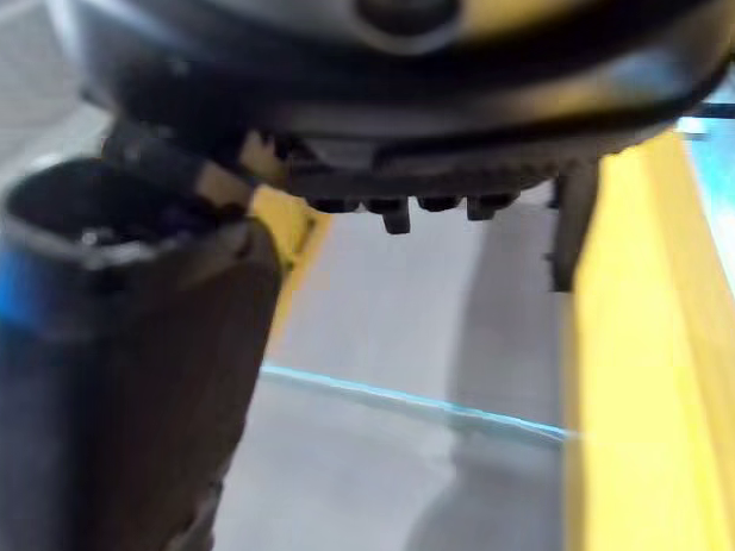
the surface at (120, 108) camera distance (millimetres): 54
depth at the surface at (257, 174) (millimetres): 62
the surface at (250, 62) / the surface at (350, 75) distance (millimetres): 13
camera depth of the surface at (350, 75) (millimetres): 47
depth offset the surface at (309, 175) relative to the surface at (701, 7) (millimetres): 24
the surface at (701, 7)–the surface at (120, 108) distance (millimetres): 80
the surface at (250, 62) z-depth (millimetres): 47
